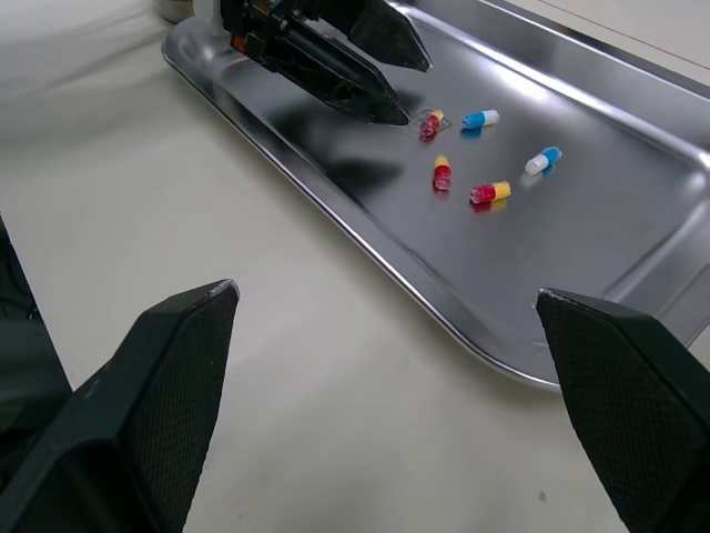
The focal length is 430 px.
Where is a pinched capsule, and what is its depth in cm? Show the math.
Position in the image: (494, 191)
Edge pixels: (471, 196), (511, 188)
Span in pixels = sqrt((511 - 471)^2 + (196 - 188)^2) = 41 px
Physical span: about 2.0 cm
Distance = focal length * physical span / span in pixels = 430 * 2.0 / 41 = 21.0 cm
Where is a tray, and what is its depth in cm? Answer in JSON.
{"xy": [612, 227], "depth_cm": 19.8}
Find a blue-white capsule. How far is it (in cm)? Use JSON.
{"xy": [479, 119], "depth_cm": 23.5}
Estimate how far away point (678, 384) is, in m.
0.061
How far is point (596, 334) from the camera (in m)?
0.078
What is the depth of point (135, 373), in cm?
6.2
